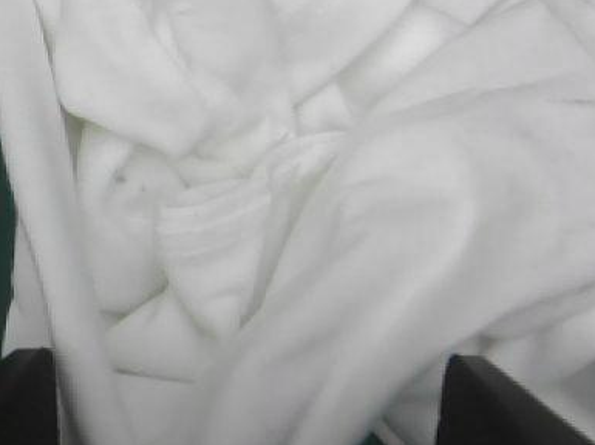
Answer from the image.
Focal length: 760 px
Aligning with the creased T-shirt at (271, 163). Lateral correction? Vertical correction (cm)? 0.5 centimeters right; 2.6 centimeters up.
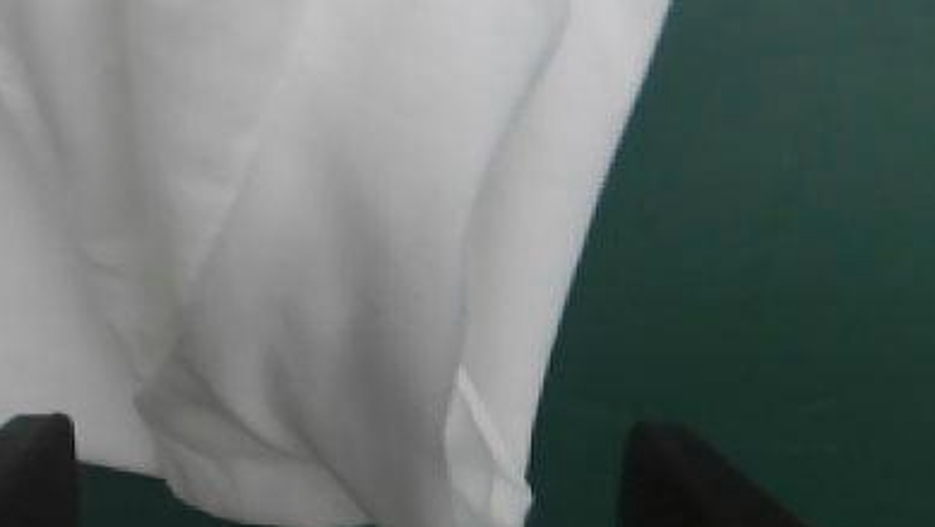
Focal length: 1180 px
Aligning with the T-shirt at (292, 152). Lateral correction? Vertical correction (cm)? 0.7 centimeters left; 2.6 centimeters up.
